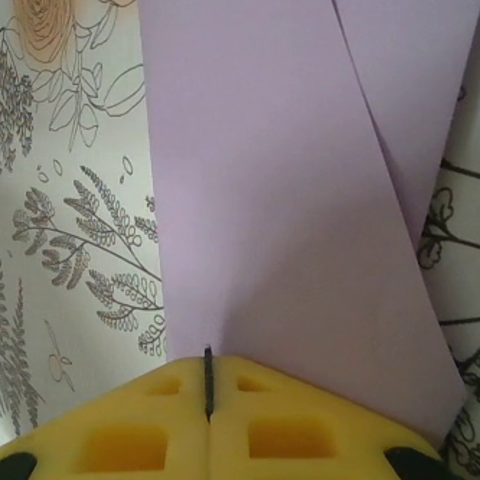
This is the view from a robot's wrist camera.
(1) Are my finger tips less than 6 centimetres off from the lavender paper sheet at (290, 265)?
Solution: yes
